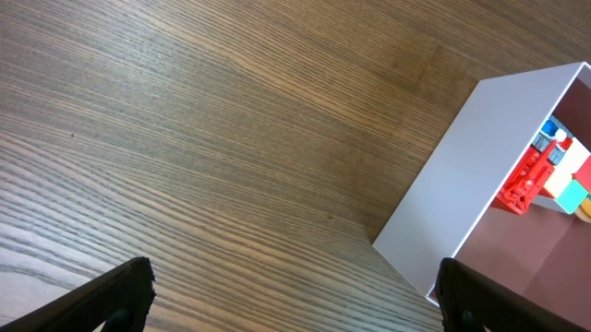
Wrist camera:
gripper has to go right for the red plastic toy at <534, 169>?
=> yep
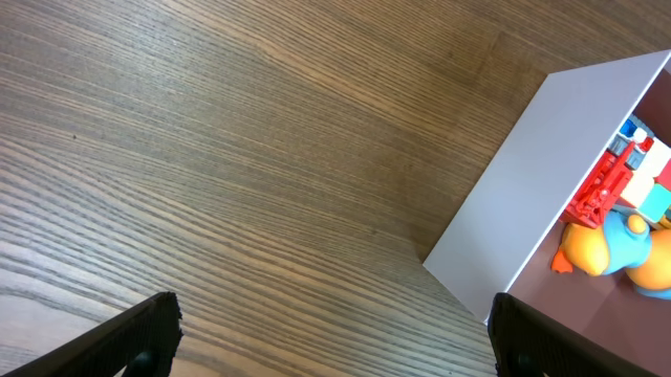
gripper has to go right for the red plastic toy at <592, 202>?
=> yep
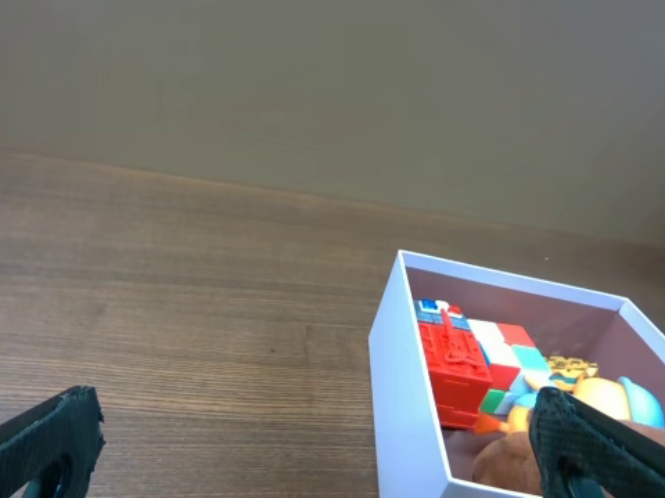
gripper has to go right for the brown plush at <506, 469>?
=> yep
